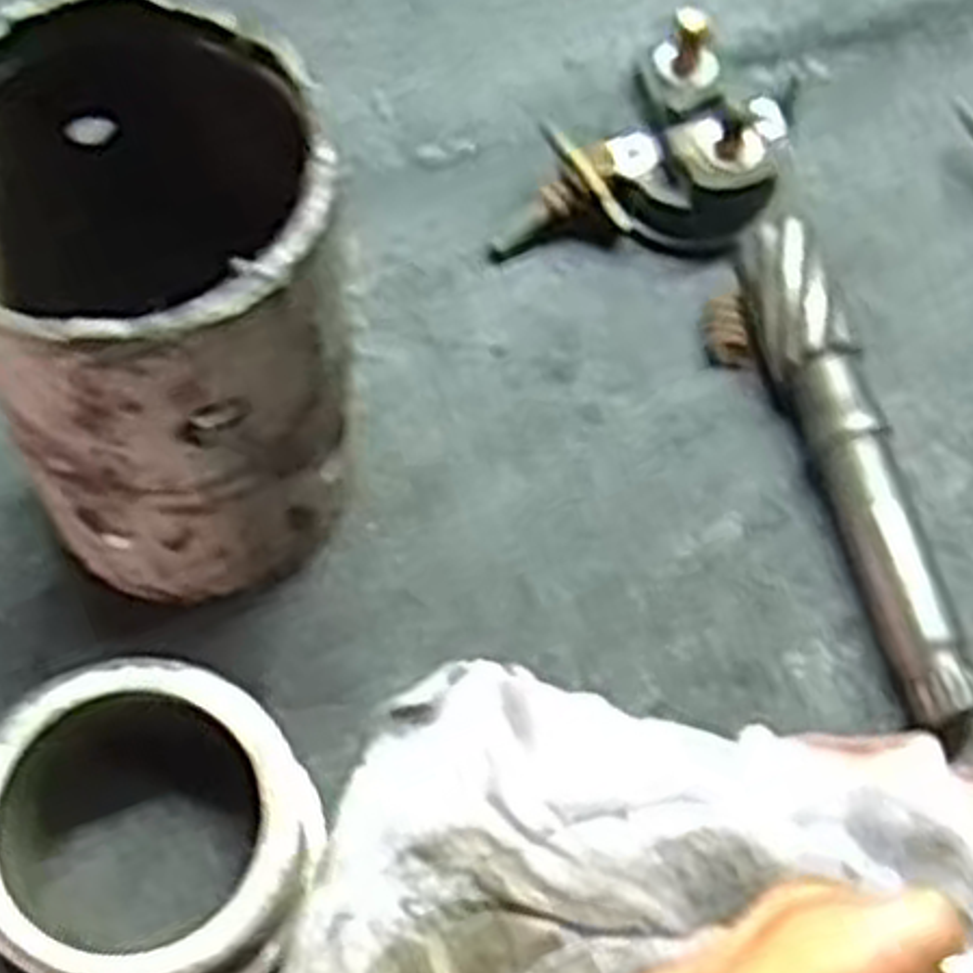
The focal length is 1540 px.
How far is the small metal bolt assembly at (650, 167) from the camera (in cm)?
36.0
